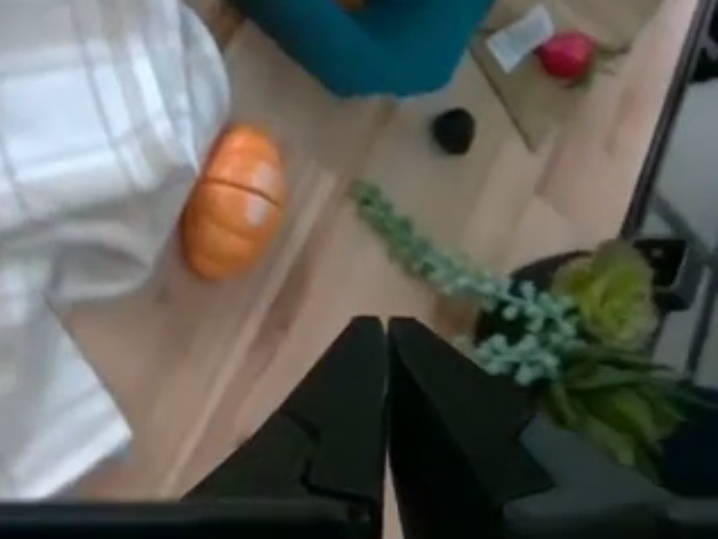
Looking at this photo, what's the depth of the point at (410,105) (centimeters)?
42 centimeters
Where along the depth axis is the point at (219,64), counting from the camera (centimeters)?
32 centimeters
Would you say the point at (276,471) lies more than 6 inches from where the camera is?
no
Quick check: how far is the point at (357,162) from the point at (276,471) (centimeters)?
34 centimeters
